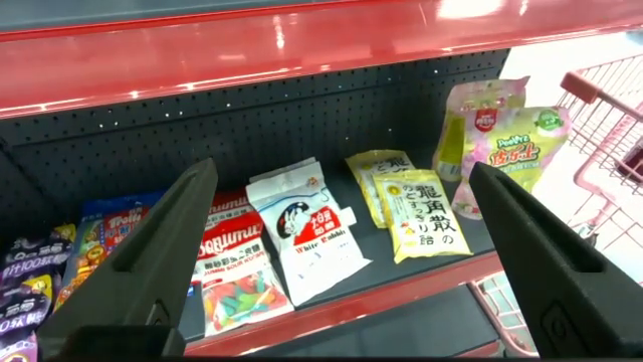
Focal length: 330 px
Q: The spot at (393, 49) from the snack bags at (301, 241), distance?
A: roughly 36.8 centimetres
Q: In terms of distance from the camera, by what margin does the spot at (334, 146) exceed the spot at (20, 145)?
A: roughly 18.4 centimetres
Q: Is the separation between the spot at (396, 20) and the camera under 10 centimetres?
A: nope
Q: Depth reading at the snack bags at (301, 241)?
A: roughly 52.6 centimetres
Q: Ranking the spot at (150, 232) and the spot at (456, 255) by distance from the camera, which comes out farther?
A: the spot at (456, 255)
Q: Range to the spot at (393, 49)?
A: roughly 21.3 centimetres
Q: Find the distance between the spot at (260, 282) and the camera.
A: roughly 49.5 centimetres
Q: Can you measure the spot at (334, 146) to the spot at (456, 255)?
A: roughly 30.8 centimetres
